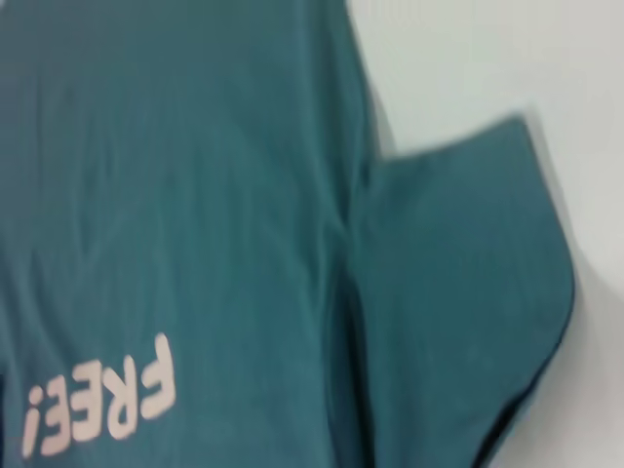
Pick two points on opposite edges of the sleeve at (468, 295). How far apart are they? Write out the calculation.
Real size: about 9.9 cm
Edge pixels: (359, 308), (573, 283)
Apparent size = sqrt((573 - 359)^2 + (308 - 283)^2) = 215 px
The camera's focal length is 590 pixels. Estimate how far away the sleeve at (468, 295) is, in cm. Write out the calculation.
Depth = focal length * real size / apparent size = 590 * 9.9 / 215 = 27.2 cm
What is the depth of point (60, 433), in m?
0.431
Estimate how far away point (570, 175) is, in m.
0.244
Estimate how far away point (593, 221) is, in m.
0.235
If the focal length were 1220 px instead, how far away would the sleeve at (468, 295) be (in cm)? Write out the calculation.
Depth = focal length * real size / apparent size = 1220 * 9.9 / 215 = 56.2 cm
